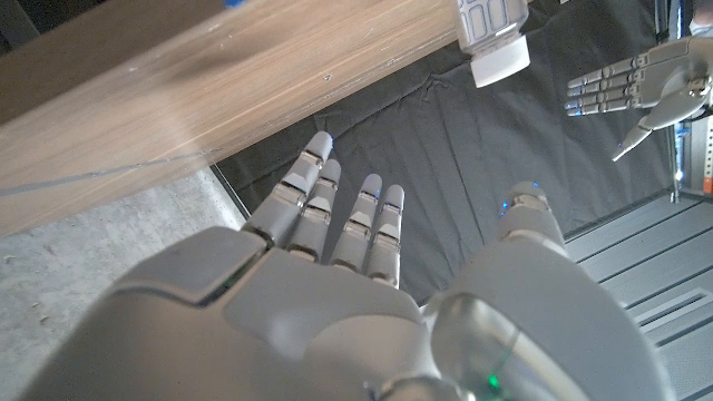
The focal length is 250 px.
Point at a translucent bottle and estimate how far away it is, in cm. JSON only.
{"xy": [491, 39], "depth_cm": 18.1}
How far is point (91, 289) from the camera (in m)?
0.413
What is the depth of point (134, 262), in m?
0.500
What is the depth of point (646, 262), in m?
1.019
